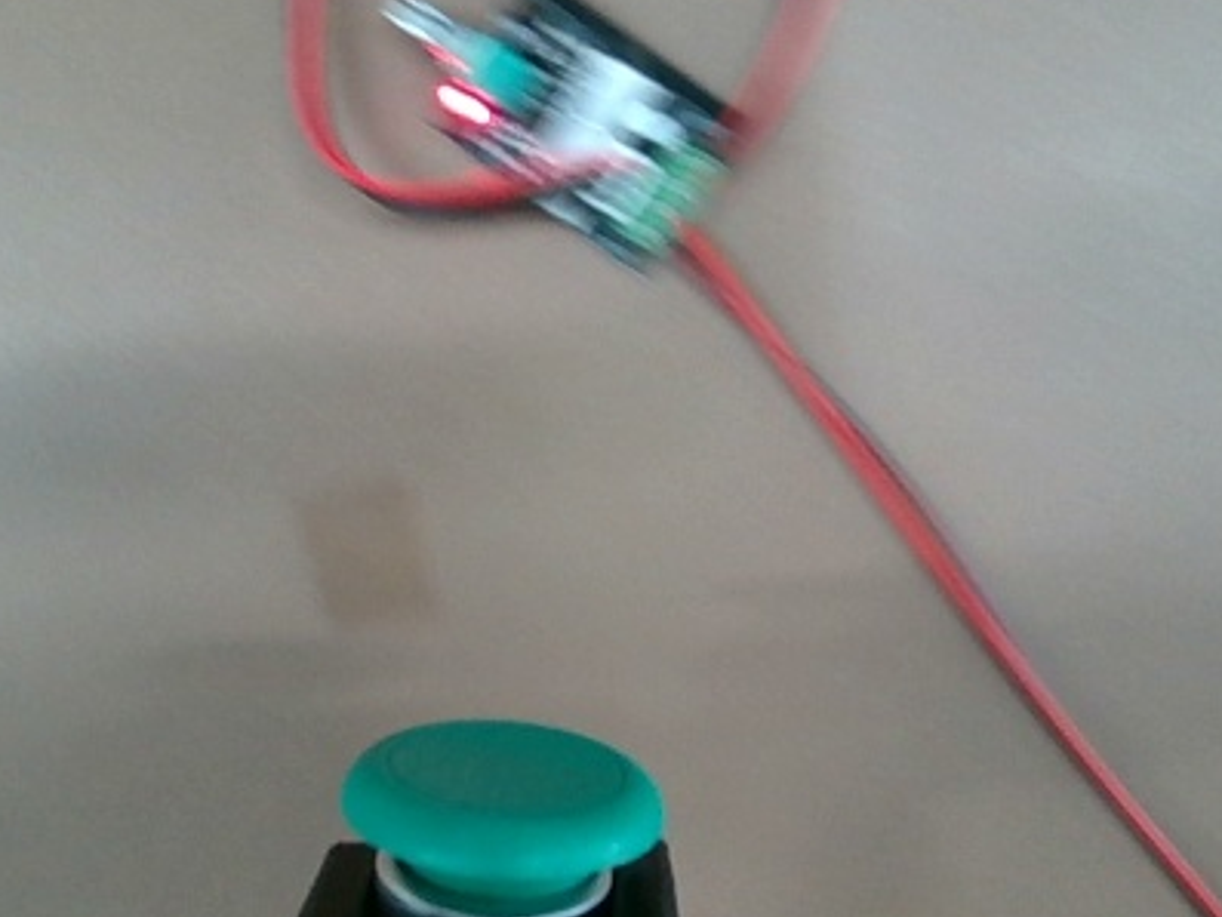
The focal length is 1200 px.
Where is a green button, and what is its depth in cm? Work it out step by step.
Pixel: (506, 816)
Edges: (346, 816), (663, 816)
Apparent size = 663 - 346 = 317 px
Actual size: about 3.7 cm
Depth = focal length * actual size / apparent size = 1200 * 3.7 / 317 = 14.0 cm
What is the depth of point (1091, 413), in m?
0.23
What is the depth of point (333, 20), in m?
0.23
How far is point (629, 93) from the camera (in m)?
0.22
